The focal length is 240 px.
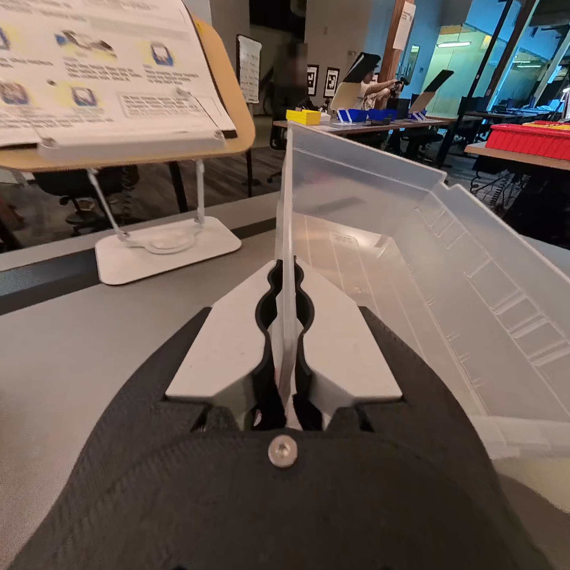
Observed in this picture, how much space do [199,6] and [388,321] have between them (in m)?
5.091

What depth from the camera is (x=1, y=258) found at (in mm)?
391

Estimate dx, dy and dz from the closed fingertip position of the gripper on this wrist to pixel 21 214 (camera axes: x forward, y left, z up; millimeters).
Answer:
(2032, 2409, 631)

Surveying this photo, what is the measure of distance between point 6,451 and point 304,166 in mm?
391

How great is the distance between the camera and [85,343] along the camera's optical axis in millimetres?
272

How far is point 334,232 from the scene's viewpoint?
33.2 cm

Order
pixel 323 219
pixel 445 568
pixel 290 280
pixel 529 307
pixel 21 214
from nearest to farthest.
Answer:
pixel 445 568
pixel 290 280
pixel 529 307
pixel 323 219
pixel 21 214

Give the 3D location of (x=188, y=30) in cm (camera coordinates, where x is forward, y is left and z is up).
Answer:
(36.7, 14.8, 39.1)

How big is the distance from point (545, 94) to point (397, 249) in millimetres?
8032

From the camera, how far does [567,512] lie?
0.175 metres

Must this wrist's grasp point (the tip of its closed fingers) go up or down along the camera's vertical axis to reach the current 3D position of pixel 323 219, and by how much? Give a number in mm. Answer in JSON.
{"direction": "up", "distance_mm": 80}

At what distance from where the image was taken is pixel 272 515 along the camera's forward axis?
0.135 ft

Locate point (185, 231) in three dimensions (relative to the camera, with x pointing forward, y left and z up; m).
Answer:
(0.470, 0.196, 0.105)

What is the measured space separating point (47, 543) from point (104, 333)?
0.982ft

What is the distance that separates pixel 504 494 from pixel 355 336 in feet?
0.736

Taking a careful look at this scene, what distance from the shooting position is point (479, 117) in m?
3.976

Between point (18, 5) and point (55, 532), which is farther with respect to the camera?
point (18, 5)

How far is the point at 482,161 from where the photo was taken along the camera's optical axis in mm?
1419

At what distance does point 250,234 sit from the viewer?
0.486 meters

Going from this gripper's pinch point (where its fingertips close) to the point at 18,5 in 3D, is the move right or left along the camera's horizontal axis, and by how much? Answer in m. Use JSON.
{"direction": "left", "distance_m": 0.313}

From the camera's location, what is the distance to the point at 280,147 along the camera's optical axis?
2.901m

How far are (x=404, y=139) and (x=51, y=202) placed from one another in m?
4.811

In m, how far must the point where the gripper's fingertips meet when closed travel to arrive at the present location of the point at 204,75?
0.395

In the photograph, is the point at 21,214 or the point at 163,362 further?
the point at 21,214

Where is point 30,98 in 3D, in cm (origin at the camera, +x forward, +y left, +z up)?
(27.0, 28.8, 21.1)

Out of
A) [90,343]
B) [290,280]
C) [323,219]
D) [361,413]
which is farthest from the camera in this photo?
[323,219]

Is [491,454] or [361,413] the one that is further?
[491,454]
